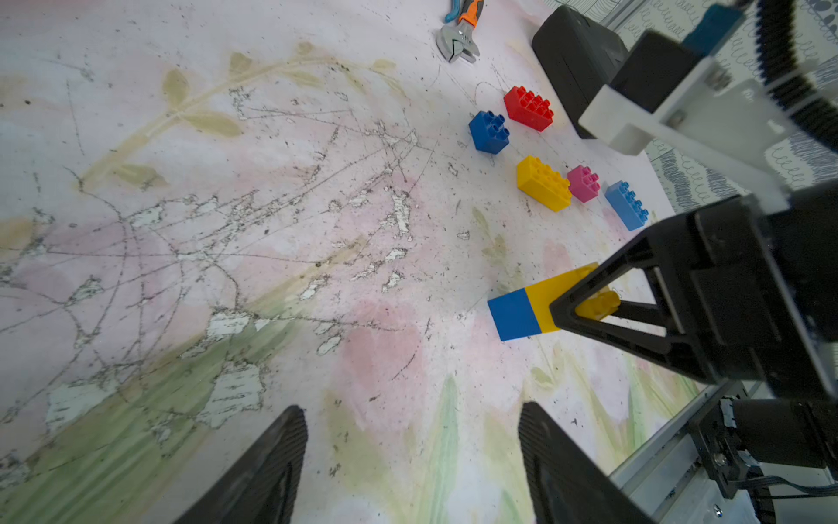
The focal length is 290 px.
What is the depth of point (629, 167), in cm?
53.6
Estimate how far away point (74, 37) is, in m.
0.154
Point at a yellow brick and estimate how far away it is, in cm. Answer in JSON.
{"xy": [542, 182], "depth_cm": 31.6}
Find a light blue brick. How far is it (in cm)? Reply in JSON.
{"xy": [626, 204], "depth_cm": 42.3}
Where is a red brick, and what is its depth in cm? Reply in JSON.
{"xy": [529, 108], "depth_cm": 36.3}
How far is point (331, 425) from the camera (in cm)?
15.4
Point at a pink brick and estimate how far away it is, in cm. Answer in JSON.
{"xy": [584, 182], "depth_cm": 37.1}
